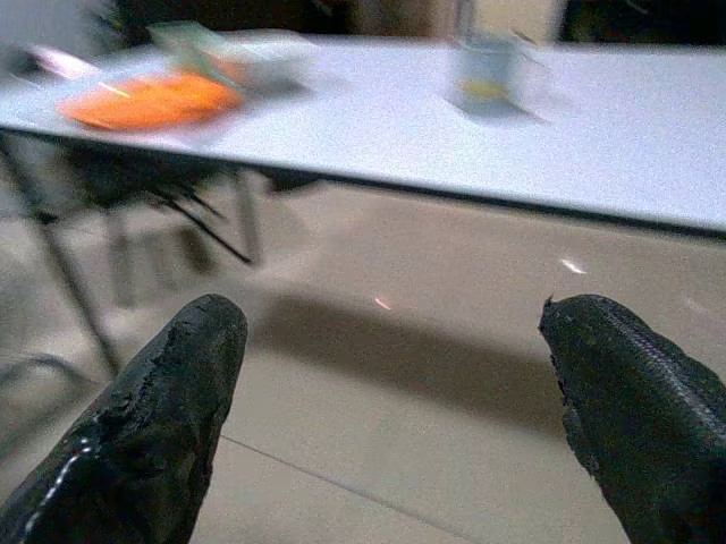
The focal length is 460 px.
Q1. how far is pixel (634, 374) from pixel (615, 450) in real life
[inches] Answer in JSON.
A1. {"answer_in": 0.5}

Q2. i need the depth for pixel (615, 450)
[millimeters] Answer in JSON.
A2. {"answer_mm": 75}

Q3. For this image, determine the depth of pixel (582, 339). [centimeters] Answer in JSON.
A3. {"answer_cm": 8.5}

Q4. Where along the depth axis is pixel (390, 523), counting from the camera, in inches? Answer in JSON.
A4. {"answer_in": 32.9}

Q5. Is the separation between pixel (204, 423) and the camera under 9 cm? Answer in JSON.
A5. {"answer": true}

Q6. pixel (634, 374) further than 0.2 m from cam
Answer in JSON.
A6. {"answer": false}

